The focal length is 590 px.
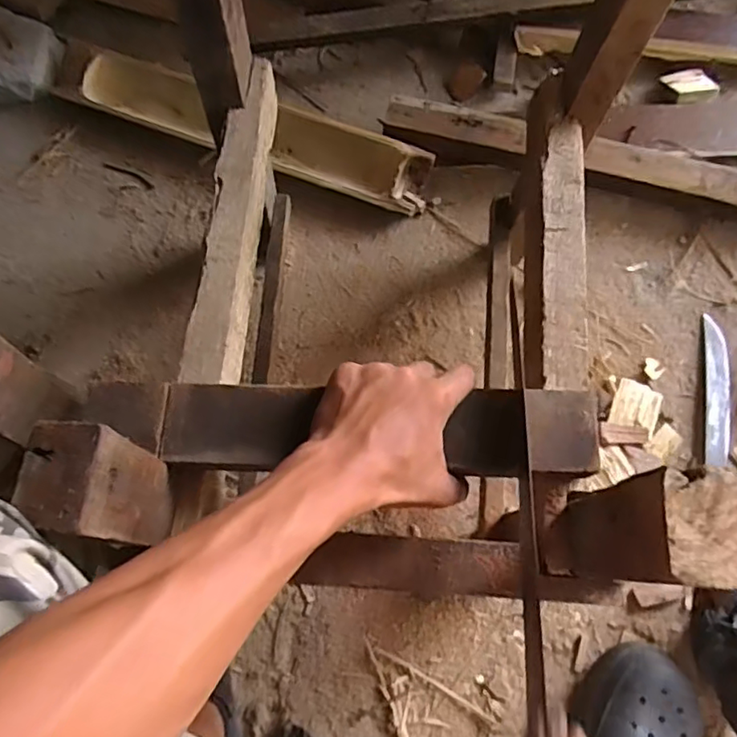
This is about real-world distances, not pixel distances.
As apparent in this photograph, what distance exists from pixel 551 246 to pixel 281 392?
0.839 feet

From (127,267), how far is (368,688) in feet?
2.04

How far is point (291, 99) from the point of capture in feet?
3.04

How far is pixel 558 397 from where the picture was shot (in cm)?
41.6

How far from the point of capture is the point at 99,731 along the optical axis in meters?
0.20

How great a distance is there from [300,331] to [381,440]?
43.9 centimetres

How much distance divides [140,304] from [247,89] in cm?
36.7

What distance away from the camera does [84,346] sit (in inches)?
30.80

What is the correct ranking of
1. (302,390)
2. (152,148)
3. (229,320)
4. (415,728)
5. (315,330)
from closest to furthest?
(302,390), (229,320), (415,728), (315,330), (152,148)

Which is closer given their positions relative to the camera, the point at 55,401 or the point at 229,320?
the point at 229,320

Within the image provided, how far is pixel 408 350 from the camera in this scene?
2.559 ft

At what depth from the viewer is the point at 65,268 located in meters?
0.83

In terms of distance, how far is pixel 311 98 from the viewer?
93.1cm

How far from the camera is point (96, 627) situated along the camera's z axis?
0.722 feet

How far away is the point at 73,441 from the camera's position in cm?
30.6

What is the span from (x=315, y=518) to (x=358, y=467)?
46mm

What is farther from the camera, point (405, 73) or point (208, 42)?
point (405, 73)

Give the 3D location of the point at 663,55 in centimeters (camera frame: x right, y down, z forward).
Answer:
(45.1, -47.8, 90.4)

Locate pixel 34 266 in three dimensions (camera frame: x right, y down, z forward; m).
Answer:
(-0.475, -0.146, 0.843)

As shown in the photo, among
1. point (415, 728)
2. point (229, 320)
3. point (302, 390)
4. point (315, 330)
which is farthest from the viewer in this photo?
point (315, 330)

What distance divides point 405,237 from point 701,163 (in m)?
0.42

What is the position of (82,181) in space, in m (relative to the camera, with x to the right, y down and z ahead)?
(-0.424, -0.276, 0.876)

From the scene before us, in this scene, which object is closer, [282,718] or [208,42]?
[208,42]
